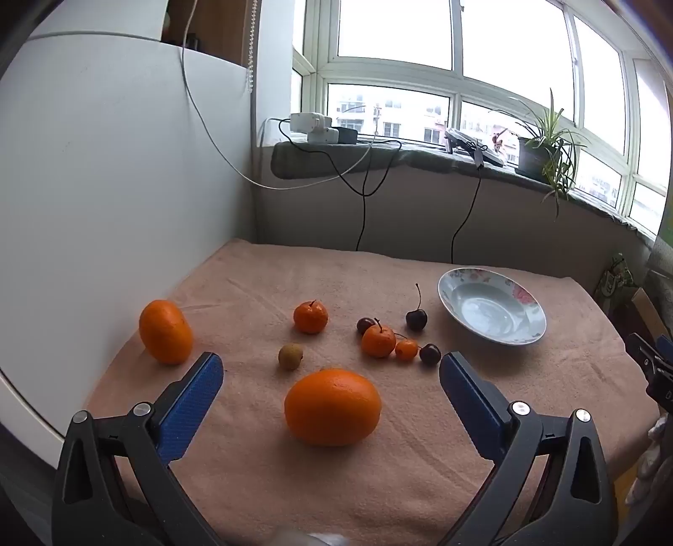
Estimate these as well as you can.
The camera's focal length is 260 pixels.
What's the z-distance of the spot at (507, 185) from the camera? 493 millimetres
depth check: the spot at (369, 178) vs the spot at (355, 289), which is farther the spot at (369, 178)
What's the distance to the spot at (124, 279) from the camera position? 242 millimetres
Does the camera see the spot at (257, 169) at a greater distance than the spot at (385, 321)? (Y/N) Y
How far does the camera sit from the spot at (336, 143)? 549 millimetres
Measure the straight-line distance from the spot at (124, 279) to the spot at (355, 289). 322 millimetres
